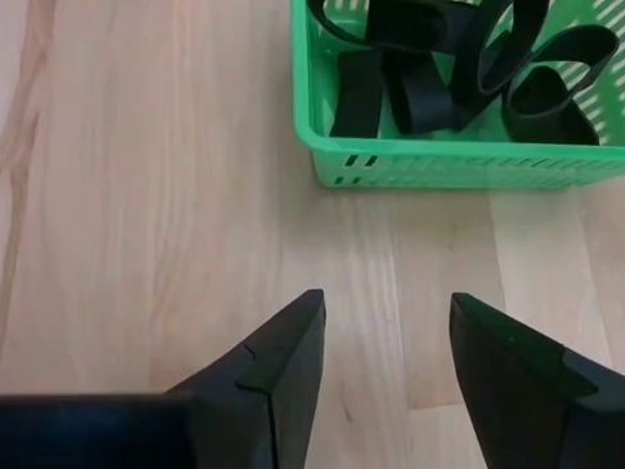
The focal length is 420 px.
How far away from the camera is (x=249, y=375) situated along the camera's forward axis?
64mm

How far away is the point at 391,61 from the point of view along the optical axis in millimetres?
176

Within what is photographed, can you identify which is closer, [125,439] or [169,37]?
[125,439]

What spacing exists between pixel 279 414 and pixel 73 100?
0.17 m

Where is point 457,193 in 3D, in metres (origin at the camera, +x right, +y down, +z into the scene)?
(0.065, -0.018, 0.184)

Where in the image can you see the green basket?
(504, 164)

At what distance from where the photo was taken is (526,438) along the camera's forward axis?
0.217 ft

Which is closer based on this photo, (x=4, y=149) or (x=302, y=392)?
(x=302, y=392)

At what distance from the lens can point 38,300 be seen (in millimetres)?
155

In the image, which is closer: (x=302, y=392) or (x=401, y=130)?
(x=302, y=392)

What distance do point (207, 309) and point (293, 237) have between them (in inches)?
1.66

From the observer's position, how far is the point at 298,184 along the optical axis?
177 mm

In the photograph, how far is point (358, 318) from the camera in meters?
0.16

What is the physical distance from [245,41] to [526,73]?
0.13 m

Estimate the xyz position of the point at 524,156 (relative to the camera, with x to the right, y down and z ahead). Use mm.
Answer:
(68, -25, 129)

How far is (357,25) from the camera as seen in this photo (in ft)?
0.65

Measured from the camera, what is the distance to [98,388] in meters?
0.15
